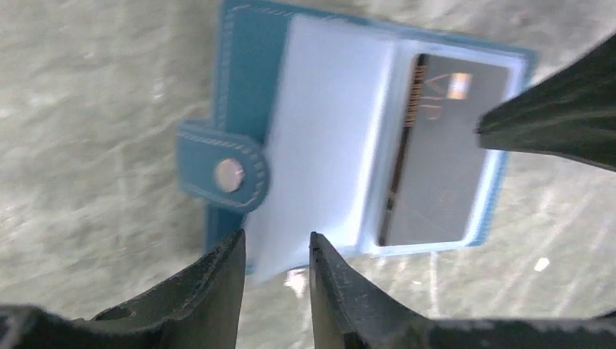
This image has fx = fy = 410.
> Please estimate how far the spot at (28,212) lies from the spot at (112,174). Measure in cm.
3.0
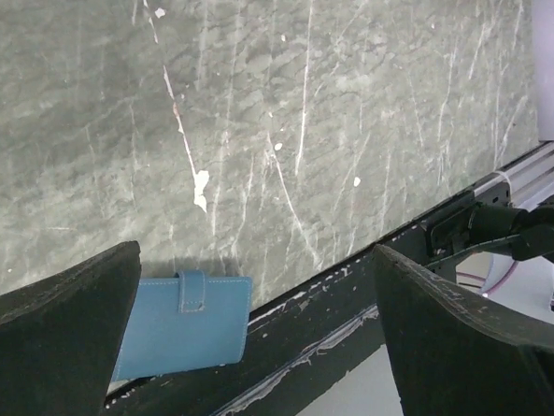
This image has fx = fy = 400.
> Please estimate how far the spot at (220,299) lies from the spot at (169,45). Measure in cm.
19.7
